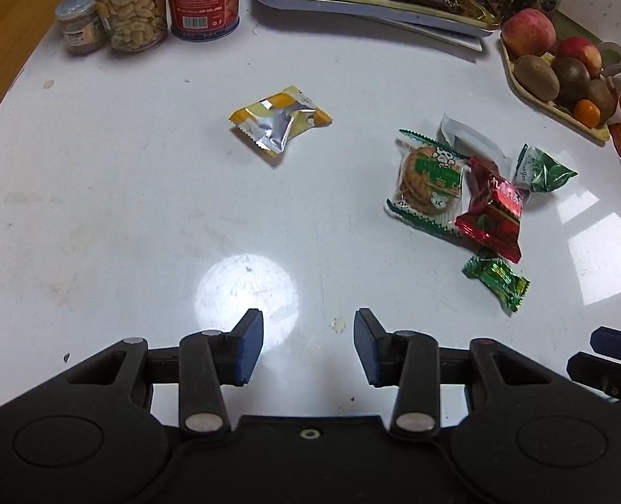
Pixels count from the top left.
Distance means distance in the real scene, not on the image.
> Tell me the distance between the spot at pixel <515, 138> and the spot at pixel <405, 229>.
about 19.1 centimeters
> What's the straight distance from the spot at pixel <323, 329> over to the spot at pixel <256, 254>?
about 6.8 centimeters
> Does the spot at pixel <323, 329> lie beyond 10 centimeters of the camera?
yes
